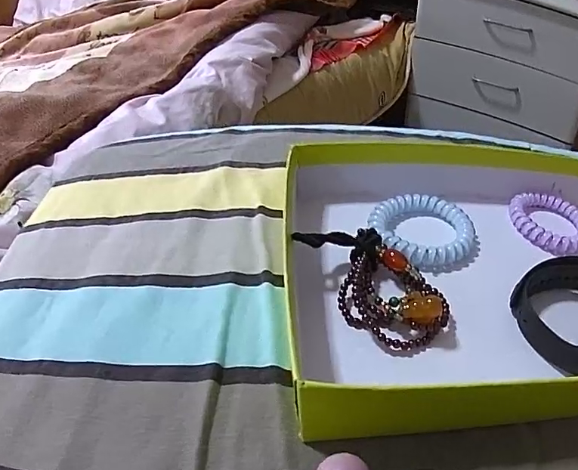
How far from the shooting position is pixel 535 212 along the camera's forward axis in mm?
246

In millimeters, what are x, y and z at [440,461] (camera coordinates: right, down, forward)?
(50, 74, 135)

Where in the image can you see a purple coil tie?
[551, 222]

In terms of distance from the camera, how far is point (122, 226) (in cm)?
25.3

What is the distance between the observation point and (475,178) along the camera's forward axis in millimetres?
248

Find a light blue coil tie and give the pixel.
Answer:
[421, 230]

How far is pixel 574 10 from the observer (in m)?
0.705

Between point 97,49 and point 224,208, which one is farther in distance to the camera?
point 97,49

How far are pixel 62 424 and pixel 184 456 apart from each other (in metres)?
0.055

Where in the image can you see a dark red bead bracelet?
(394, 306)

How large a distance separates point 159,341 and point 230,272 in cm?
4.7

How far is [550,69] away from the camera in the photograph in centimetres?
79.7

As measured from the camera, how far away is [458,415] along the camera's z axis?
134mm

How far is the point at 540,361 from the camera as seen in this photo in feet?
0.532

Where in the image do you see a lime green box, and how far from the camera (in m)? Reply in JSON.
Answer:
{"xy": [511, 392], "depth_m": 0.124}

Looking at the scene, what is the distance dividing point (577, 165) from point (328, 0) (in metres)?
0.851

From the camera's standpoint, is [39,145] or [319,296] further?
[39,145]

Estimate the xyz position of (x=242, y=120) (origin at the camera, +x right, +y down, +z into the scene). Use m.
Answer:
(-0.065, -0.156, 0.615)

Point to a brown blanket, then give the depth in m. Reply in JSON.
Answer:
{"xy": [57, 71], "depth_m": 0.790}

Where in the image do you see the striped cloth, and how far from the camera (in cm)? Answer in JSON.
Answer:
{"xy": [132, 314], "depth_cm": 19.8}

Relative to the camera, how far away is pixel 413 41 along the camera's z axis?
94.0 cm

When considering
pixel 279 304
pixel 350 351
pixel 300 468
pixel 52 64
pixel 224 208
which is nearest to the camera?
pixel 300 468

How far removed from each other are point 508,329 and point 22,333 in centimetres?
22.3
